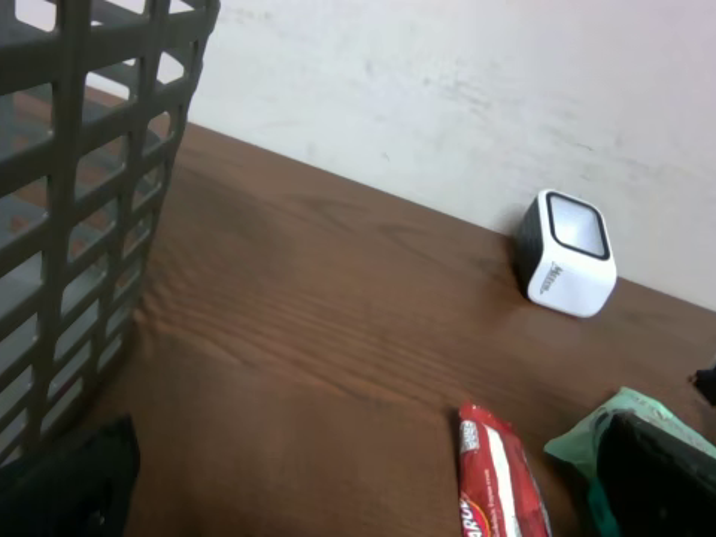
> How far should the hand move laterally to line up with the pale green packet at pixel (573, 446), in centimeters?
It's 14.7 cm to the right.
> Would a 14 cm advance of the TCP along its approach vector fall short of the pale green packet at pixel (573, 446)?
yep
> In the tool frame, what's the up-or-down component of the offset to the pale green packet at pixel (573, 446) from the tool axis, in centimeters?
Target offset 19.0 cm down.
